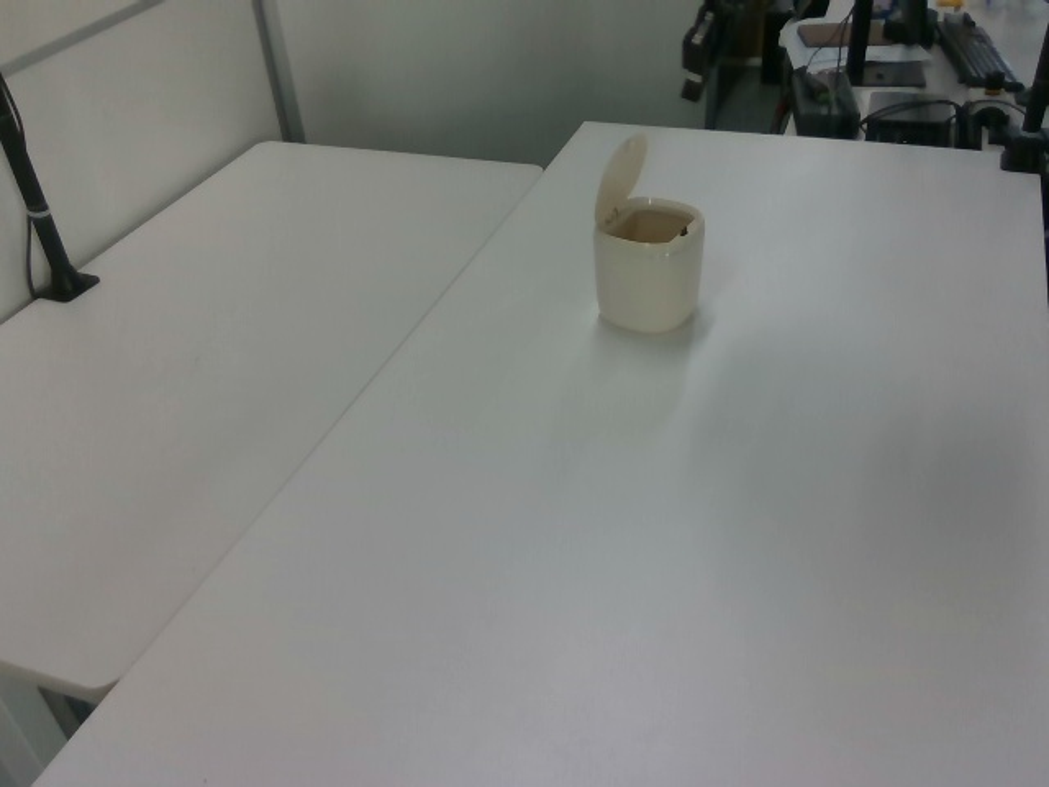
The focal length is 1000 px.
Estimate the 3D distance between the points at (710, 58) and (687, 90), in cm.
4.8
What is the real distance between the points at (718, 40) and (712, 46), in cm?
1.4
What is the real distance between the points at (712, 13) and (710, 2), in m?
0.013
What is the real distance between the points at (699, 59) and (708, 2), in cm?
5.8
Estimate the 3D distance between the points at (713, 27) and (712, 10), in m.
0.016
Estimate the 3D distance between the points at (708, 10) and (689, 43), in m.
0.038
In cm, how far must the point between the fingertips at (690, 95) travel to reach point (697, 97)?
1.2
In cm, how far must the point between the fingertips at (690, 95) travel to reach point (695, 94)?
1.7
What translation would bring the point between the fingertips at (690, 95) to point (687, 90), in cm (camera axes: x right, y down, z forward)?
-0.6, -0.1, -1.7
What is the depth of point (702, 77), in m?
1.113
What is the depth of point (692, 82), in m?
1.115
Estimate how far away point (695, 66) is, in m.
1.083
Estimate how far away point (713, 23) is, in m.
1.036
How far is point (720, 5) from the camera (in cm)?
102.6
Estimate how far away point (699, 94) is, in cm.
112.7
